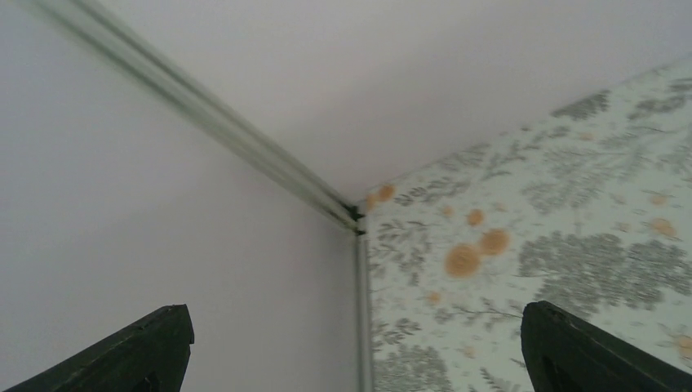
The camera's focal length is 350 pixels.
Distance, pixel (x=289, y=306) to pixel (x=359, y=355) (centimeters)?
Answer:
12.2 cm
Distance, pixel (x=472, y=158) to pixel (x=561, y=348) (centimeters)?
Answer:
40.3 cm
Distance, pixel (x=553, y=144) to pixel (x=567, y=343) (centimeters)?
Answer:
38.3 cm
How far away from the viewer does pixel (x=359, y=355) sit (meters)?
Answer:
0.452 m
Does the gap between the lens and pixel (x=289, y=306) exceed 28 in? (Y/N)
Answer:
N
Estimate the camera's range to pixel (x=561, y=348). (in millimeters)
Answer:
76 mm
